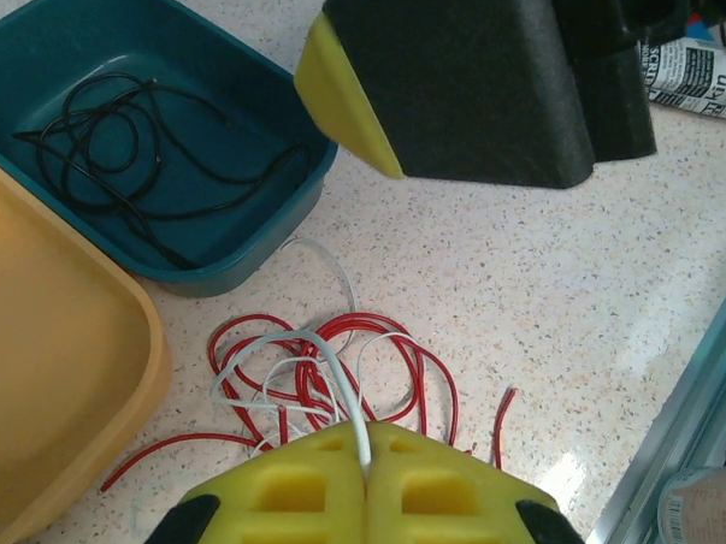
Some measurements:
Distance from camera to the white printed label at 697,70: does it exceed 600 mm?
no
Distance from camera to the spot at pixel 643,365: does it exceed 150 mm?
yes
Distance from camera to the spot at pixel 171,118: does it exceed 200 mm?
yes
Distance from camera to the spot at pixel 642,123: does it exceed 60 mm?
yes
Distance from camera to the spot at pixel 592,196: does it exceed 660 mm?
no
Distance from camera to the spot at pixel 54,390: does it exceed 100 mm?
yes
